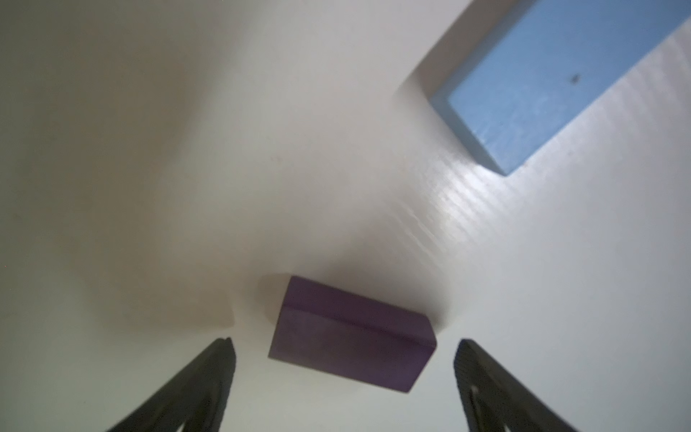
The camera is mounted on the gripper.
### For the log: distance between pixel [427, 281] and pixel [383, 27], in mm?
82 millimeters

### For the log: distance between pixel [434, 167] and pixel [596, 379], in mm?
134 millimeters

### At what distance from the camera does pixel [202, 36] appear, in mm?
67 millimeters

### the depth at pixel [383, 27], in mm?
65 millimeters

